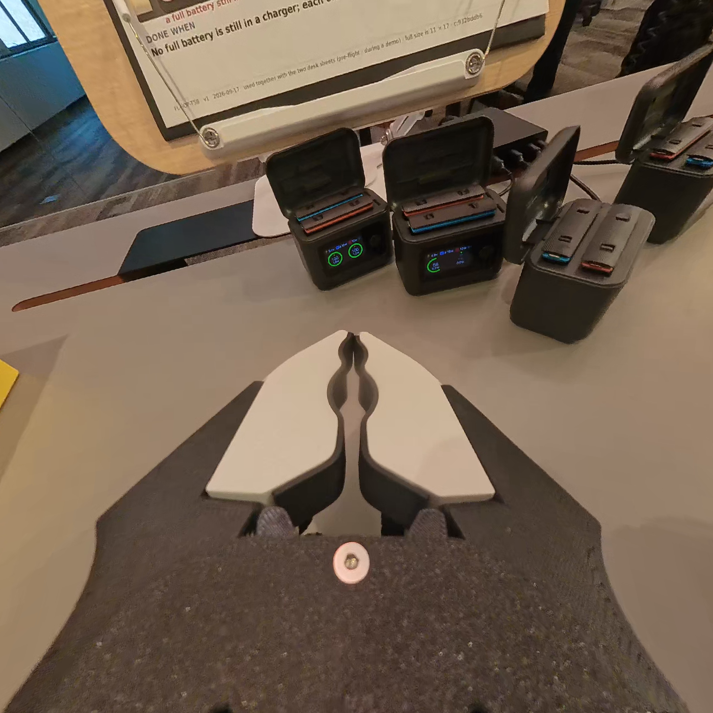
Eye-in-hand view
Which one is more in the foreground, the point at column 612, row 270 or the point at column 303, row 231?
point at column 612, row 270
I'd like to know which is nearer the camera: the point at column 77, row 190 or the point at column 123, row 281.
point at column 123, row 281
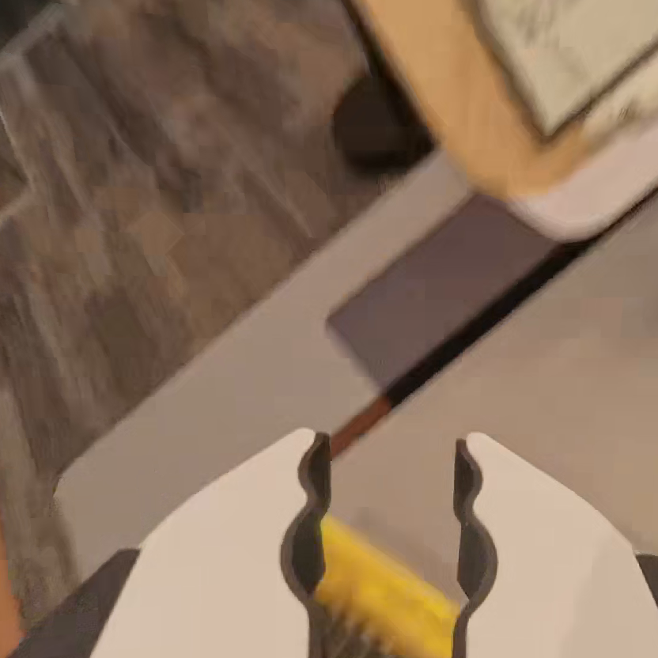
Which one is more in the foreground, the point at column 129, row 237 or the point at column 43, row 542?
point at column 43, row 542
I'd like to know which is nearer the camera: the point at column 11, row 235 or the point at column 130, row 580.
point at column 130, row 580
